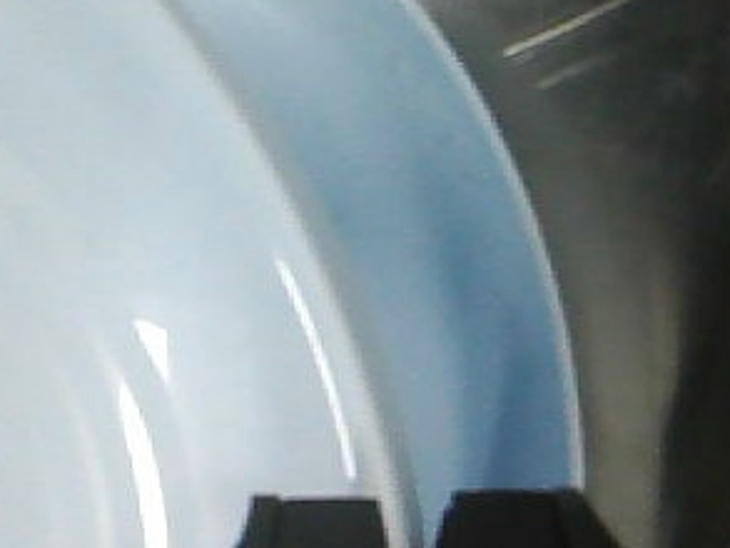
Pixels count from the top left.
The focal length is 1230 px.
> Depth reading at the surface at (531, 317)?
6.8 inches
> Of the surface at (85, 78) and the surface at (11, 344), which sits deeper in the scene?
The surface at (11, 344)
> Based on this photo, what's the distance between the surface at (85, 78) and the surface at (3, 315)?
1.6 inches
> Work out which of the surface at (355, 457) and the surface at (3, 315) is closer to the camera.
The surface at (355, 457)
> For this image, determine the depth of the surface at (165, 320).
6.2 inches
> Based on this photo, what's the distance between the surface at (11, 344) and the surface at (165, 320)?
0.9 inches
